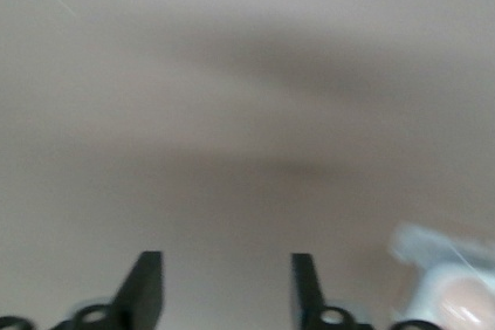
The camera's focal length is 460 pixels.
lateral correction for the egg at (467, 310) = right
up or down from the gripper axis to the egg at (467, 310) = down
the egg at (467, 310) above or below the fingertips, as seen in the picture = below
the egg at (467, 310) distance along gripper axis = 15.2 cm
